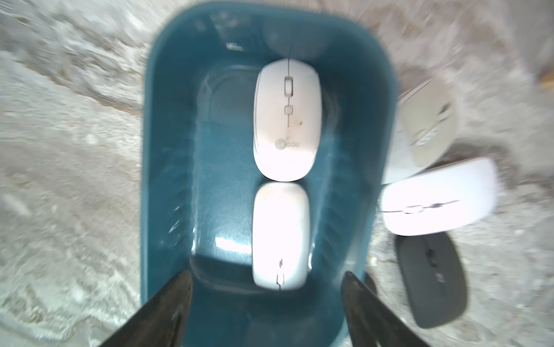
In this image, should the gripper shift left or right to narrow the gap between itself and the storage box at column 161, row 150?
=> Left.
For lining up with the silver mouse at column 280, row 234, which lateral direction is correct for the gripper?
=> Right.
From the white mouse at column 288, row 120, in which camera directions and by how much does the storage box at column 161, row 150 lie? Left/right, up/down, forward/back please. (Unit: centimetres)
=> 9.8 cm to the left, 2.4 cm down, 1.3 cm back.
